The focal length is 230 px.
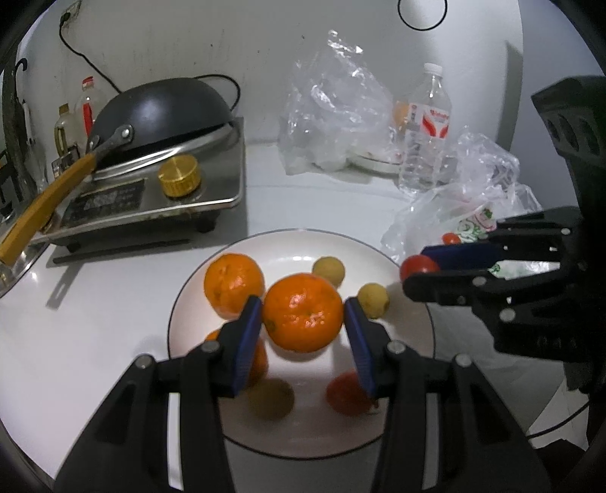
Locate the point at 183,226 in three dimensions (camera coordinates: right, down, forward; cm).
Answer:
(-14.1, -2.3, 25.0)

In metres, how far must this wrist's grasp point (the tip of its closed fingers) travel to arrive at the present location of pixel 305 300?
0.021

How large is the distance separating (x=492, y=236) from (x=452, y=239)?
0.129m

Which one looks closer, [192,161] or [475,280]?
[475,280]

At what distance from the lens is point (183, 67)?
0.396 metres

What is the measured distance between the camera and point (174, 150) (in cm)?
24.9

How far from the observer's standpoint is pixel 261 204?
0.311 meters

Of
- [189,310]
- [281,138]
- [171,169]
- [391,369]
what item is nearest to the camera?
[391,369]

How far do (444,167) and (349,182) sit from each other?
16.8 centimetres

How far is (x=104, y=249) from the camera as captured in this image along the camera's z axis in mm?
220

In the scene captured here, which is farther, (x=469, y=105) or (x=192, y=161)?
(x=469, y=105)

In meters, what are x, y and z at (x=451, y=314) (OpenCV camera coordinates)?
(0.135, 0.062, 0.171)

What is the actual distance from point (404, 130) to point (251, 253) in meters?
0.330

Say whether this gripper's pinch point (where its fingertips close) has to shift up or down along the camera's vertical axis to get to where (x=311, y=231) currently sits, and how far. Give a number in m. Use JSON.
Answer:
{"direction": "up", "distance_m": 0.047}

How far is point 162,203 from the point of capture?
0.182 metres

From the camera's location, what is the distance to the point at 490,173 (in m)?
0.265

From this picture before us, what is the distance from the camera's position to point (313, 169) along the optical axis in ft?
1.341

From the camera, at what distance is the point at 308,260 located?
0.668 feet

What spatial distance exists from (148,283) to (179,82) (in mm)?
322

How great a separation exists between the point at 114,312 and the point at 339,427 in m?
0.209

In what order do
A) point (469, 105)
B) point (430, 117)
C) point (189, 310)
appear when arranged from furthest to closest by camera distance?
point (469, 105)
point (430, 117)
point (189, 310)

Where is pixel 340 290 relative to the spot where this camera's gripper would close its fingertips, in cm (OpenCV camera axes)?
(3.2, 0.3, 5.9)

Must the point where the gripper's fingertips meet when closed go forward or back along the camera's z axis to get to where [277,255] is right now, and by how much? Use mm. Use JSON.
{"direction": "forward", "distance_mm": 72}

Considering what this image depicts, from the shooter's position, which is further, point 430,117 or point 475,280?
point 430,117

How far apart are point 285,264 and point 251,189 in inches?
7.40

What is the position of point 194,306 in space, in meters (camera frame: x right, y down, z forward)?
(-0.076, 0.043, 0.149)

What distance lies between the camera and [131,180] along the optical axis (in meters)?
0.197
